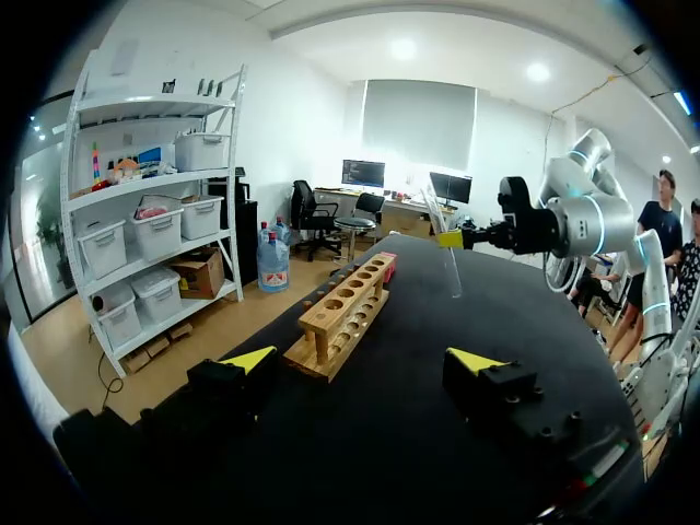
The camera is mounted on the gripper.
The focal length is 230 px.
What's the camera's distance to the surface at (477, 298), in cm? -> 49.2 centimetres
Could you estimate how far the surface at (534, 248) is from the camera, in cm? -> 26.1 centimetres
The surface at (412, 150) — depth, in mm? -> 2583 millimetres
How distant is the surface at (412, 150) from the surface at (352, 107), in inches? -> 43.3 inches
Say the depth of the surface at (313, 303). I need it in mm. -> 398 millimetres
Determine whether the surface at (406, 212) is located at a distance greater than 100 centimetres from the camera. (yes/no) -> Yes
